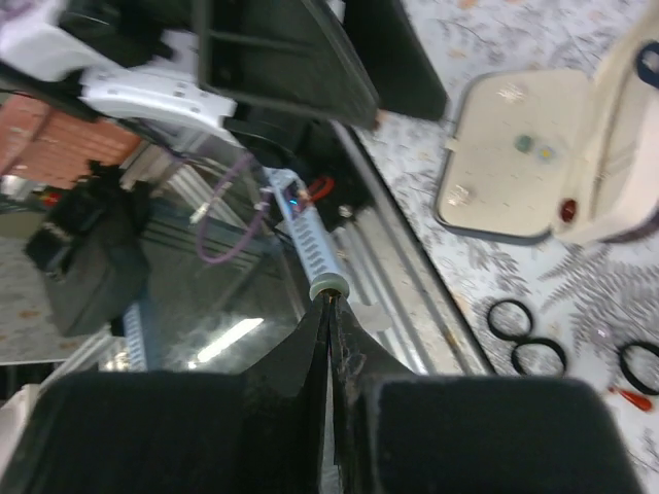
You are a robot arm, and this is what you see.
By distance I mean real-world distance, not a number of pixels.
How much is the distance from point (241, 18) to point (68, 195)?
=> Roughly 26.0 inches.
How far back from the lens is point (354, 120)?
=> Looks like 5.8 inches.
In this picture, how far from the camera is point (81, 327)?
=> The depth is 26.1 inches.
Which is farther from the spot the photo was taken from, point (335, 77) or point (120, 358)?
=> I'd go with point (120, 358).
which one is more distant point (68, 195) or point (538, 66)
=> Point (68, 195), I'd say.
